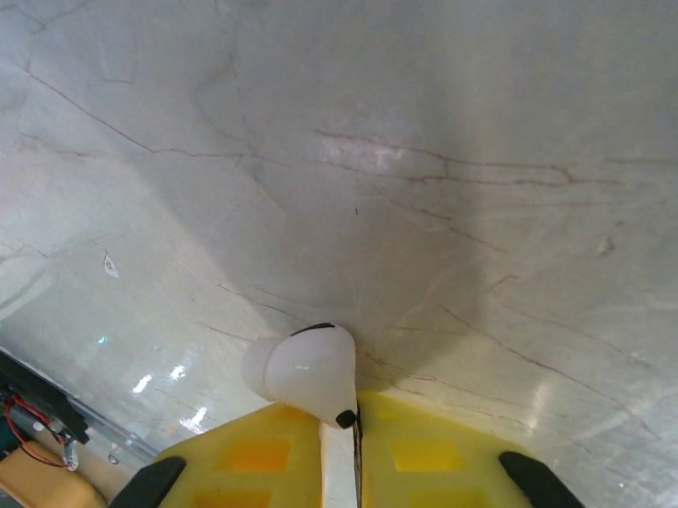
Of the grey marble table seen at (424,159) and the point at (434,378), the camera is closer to the grey marble table seen at (424,159).
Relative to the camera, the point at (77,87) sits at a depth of 74 mm.
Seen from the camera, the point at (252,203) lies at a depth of 70 mm.
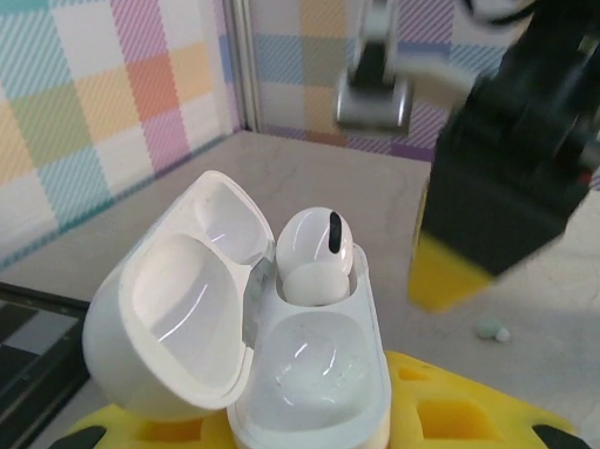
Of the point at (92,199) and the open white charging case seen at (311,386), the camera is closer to the open white charging case seen at (311,386).
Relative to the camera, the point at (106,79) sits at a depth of 636 mm.
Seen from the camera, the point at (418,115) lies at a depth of 762 mm.
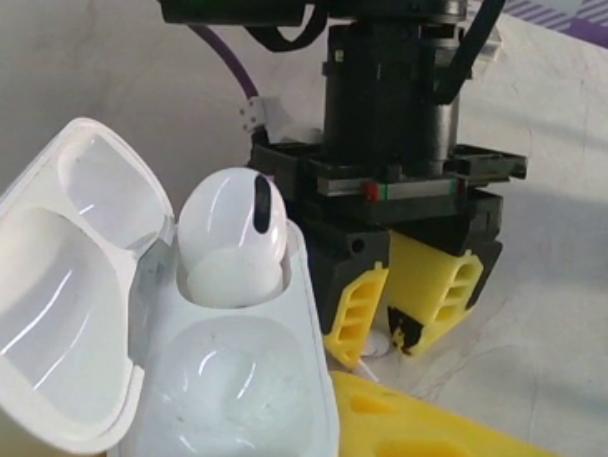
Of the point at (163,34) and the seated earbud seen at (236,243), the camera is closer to the seated earbud seen at (236,243).
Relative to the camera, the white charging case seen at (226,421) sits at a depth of 62 mm.
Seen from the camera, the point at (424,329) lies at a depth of 310 mm.
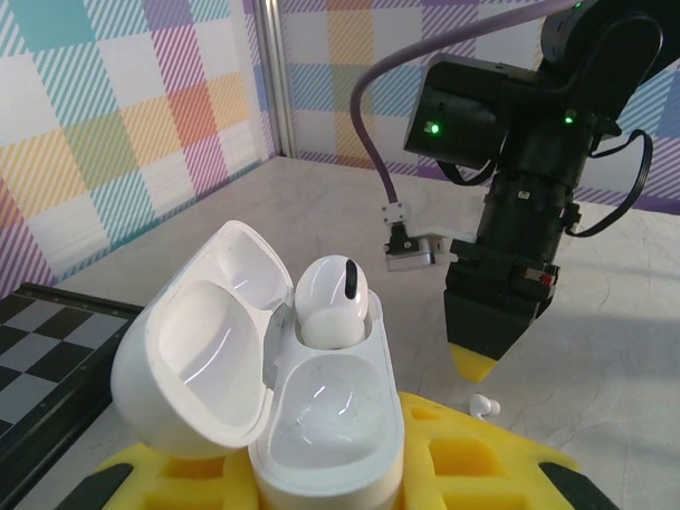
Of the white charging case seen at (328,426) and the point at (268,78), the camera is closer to the white charging case seen at (328,426).
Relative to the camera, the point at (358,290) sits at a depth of 87 mm.
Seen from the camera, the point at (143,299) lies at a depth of 502 mm.
